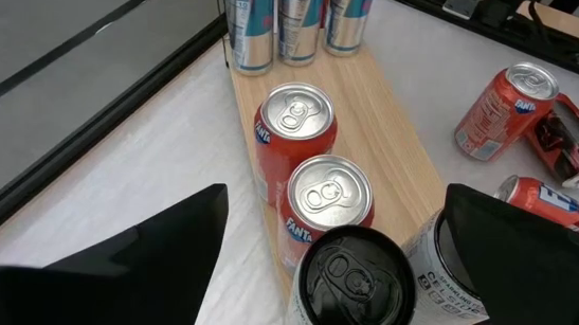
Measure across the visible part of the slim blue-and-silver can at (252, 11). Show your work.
Real size ≈ 5.0 cm
Endpoints: (226, 13), (272, 11)
Size in the image = √((272 - 226)² + (13 - 11)²) = 46 px
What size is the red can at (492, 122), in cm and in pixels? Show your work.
Real size ≈ 12.6 cm
Endpoints: (464, 151), (545, 70)
Size in the image = √((545 - 464)² + (151 - 70)²) = 115 px
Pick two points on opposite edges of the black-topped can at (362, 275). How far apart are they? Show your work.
Real size ≈ 5.4 cm
Endpoints: (295, 275), (412, 275)
Size in the image = 412 - 295 = 117 px
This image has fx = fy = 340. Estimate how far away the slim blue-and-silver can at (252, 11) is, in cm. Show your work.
Distance = focal length × real size / size in the image = 340 × 5.0 / 46 = 37.0 cm
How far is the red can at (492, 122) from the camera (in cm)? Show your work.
Distance = focal length × real size / size in the image = 340 × 12.6 / 115 = 37.3 cm
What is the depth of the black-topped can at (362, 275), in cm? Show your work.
Distance = focal length × real size / size in the image = 340 × 5.4 / 117 = 15.7 cm
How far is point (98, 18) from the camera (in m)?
1.89
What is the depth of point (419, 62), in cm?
54.4
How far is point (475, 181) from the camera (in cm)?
42.6
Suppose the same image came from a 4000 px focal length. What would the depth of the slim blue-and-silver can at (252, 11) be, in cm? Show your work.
Distance = focal length × real size / size in the image = 4000 × 5.0 / 46 = 434.8 cm
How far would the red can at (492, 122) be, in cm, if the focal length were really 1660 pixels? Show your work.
Distance = focal length × real size / size in the image = 1660 × 12.6 / 115 = 181.9 cm
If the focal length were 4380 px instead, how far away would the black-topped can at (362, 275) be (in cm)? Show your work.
Distance = focal length × real size / size in the image = 4380 × 5.4 / 117 = 202.2 cm
